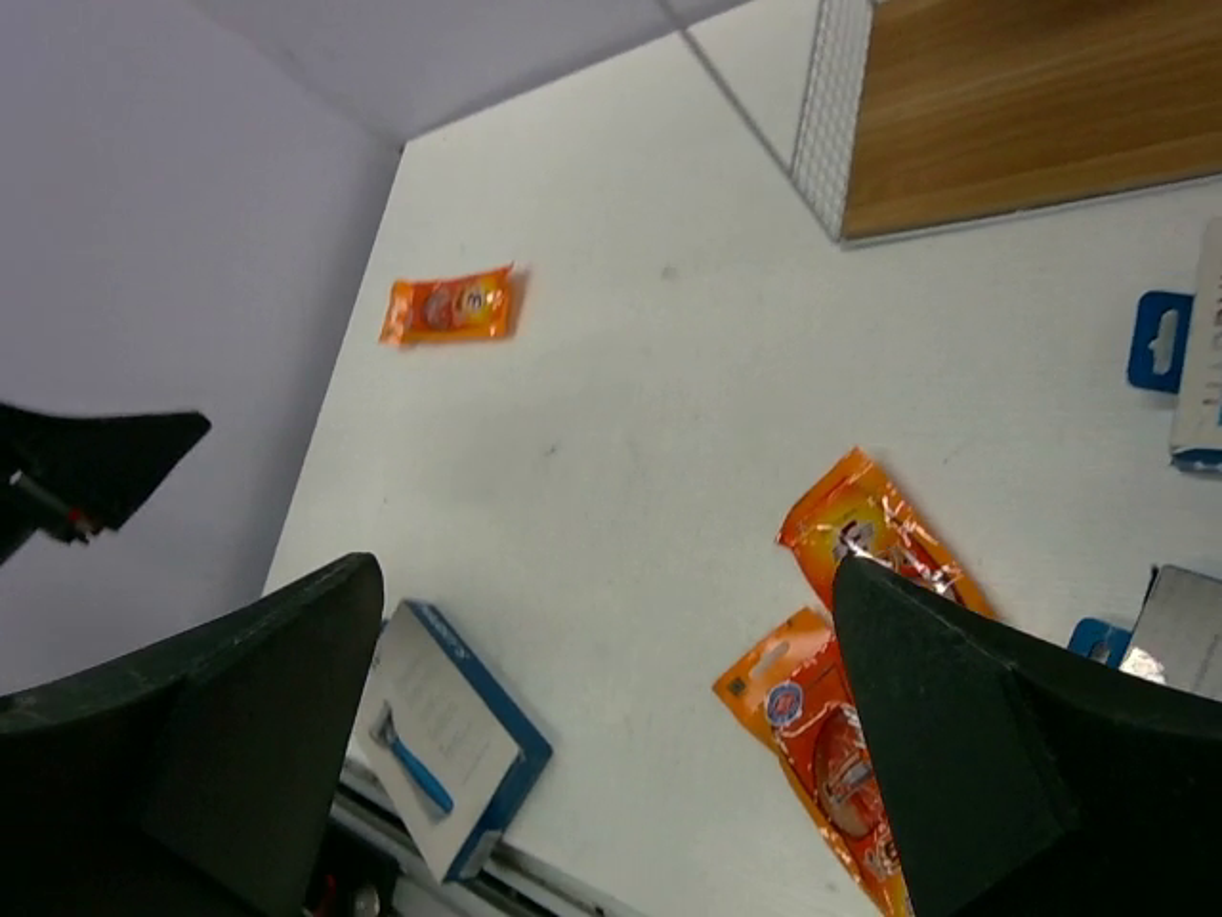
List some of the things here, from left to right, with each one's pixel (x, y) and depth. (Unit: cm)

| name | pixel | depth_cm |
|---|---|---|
| white and blue box | [453, 753] | 53.4 |
| orange snack packet | [476, 306] | 71.8 |
| orange snack packet | [791, 690] | 41.4 |
| orange snack packet | [854, 509] | 42.3 |

